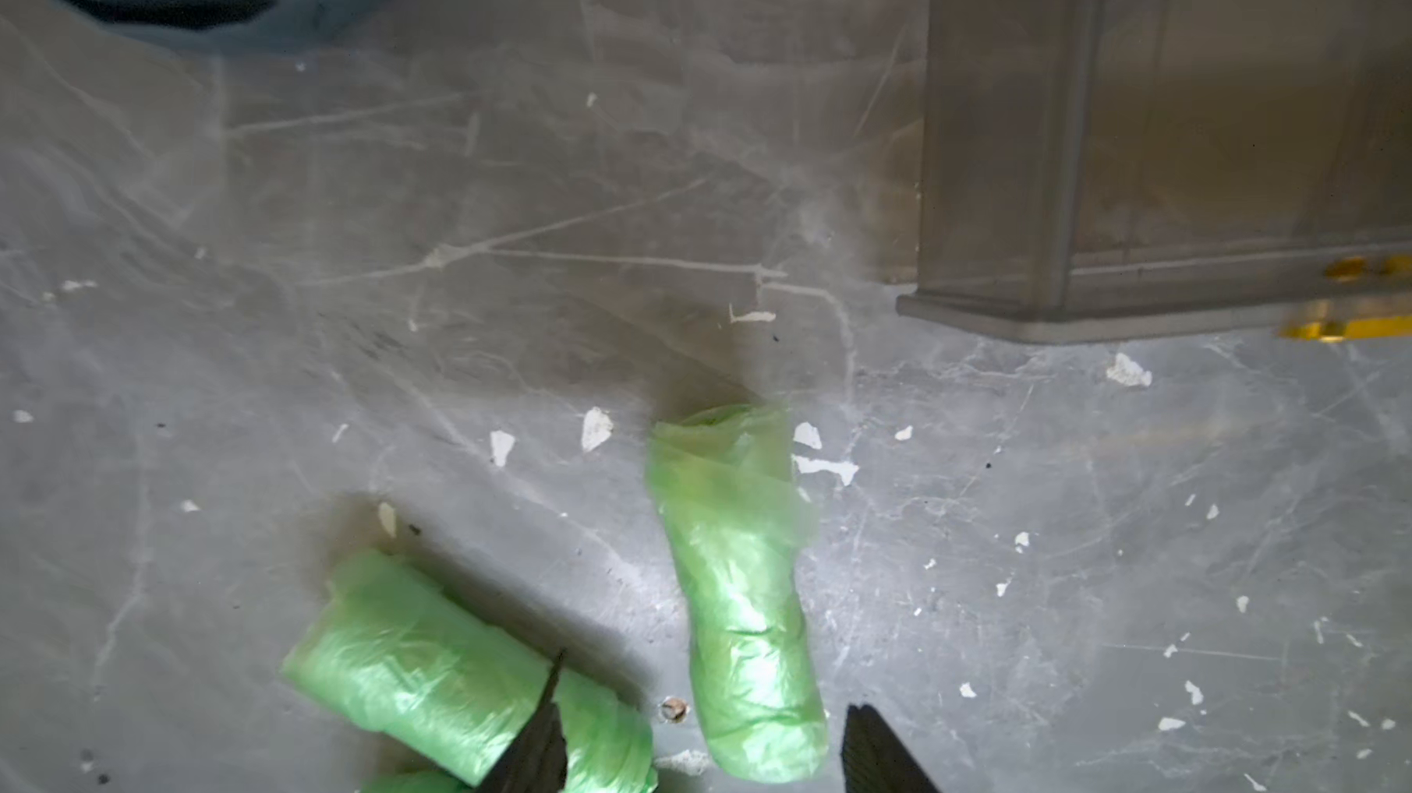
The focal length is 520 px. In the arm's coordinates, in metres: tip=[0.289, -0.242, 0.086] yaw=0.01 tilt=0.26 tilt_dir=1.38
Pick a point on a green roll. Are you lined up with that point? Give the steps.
Green roll: pixel (731, 509)
Going straight down, the gripper lands at: (688, 594)
Error right in the image ≈ 0.010 m
Error up in the image ≈ 0.025 m
Image right, in the arm's axes = (cos(yaw), sin(yaw)) = (cos(0.01), sin(0.01)) = (1.000, 0.010)
Image up, in the arm's axes = (-sin(yaw), cos(yaw)) = (-0.010, 1.000)
Move = error right * image right + error up * image up = 0.010 * (1.000, 0.010) + 0.025 * (-0.010, 1.000) = (0.010, 0.025) m
Target = tip + move = (0.289, -0.242) + (0.010, 0.025) = (0.299, -0.217) m
Length of the move = sqrt(0.010^2 + 0.025^2) = 0.027 m
Lined up (within 0.02 m)? 0.027 >= 0.02, so no
